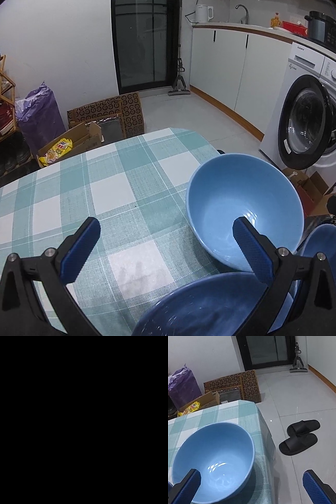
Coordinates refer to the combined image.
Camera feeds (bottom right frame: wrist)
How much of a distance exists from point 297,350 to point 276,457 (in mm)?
1463

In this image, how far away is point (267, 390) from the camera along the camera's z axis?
1.371 m

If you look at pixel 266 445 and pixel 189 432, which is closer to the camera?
pixel 266 445

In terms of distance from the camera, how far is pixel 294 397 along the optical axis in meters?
1.196

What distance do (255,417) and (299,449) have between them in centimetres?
49.2

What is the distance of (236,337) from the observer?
54.35 inches

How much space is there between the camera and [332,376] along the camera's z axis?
1085mm

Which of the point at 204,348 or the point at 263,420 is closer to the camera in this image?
the point at 263,420

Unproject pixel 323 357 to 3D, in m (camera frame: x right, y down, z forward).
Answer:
(0.808, -0.745, 1.147)

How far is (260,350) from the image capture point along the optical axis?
1.545 meters

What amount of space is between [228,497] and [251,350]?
175.7 cm

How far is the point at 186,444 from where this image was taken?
0.792ft

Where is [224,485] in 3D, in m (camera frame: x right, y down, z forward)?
(-0.060, 0.137, 0.236)

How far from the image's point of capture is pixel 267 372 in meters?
1.733

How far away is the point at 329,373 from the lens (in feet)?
3.694

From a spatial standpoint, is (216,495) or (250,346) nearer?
(216,495)

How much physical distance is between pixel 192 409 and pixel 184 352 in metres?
0.564

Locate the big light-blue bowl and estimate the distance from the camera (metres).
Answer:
(215, 462), 0.276 metres
